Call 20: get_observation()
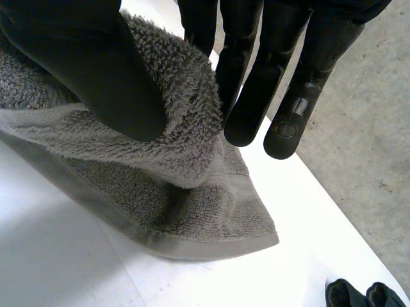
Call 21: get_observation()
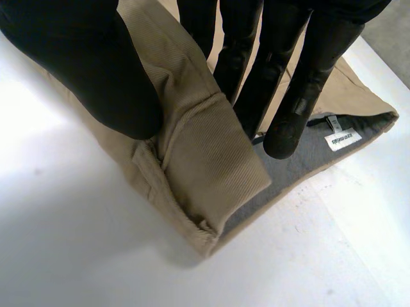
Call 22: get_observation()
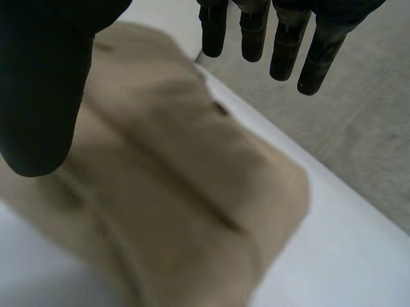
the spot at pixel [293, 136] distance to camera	0.724 meters.
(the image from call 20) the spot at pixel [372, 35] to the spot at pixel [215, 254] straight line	0.548 meters.
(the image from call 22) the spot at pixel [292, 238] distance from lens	0.242 meters.
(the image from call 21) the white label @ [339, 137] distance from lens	0.259 meters.
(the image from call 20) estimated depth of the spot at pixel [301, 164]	0.614 meters.
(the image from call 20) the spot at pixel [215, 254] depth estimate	0.242 meters.
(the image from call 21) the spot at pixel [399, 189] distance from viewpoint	0.281 meters.
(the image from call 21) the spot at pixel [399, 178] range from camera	0.294 meters.
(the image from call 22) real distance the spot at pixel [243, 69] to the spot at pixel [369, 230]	0.606 meters.
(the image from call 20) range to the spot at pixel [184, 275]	0.213 meters.
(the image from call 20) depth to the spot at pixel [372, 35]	0.512 meters.
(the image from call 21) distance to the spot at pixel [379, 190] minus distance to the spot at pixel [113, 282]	0.147 meters.
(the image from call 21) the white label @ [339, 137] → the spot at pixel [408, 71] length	0.472 meters.
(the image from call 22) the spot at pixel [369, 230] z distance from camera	0.405 meters.
